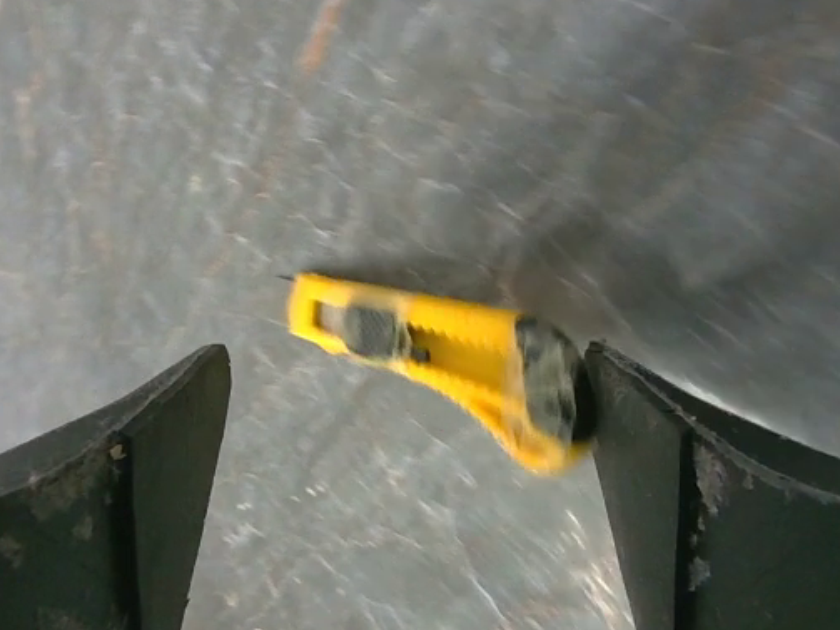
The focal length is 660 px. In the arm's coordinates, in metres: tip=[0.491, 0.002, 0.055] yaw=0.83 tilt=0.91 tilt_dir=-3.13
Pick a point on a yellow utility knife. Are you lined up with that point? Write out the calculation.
Yellow utility knife: at (505, 365)
Spot straight below the gripper: (460, 338)
Gap right in the image ≈ 0.017 m
Gap up in the image ≈ -0.001 m
Image right, in the arm's axes = (cos(yaw), sin(yaw)) = (cos(0.83), sin(0.83)) = (0.675, 0.738)
Image up, in the arm's axes = (-sin(yaw), cos(yaw)) = (-0.738, 0.675)
Move = gap right × image right + gap up × image up = 0.017 × (0.675, 0.738) + (-0.001) × (-0.738, 0.675) = (0.012, 0.012) m
Target = tip + move = (0.491, 0.002) + (0.012, 0.012) = (0.503, 0.014) m
Distance to move = √(0.012² + 0.012²) = 0.017 m
Lined up (within 0.02 m)? 0.017 < 0.02, so yes
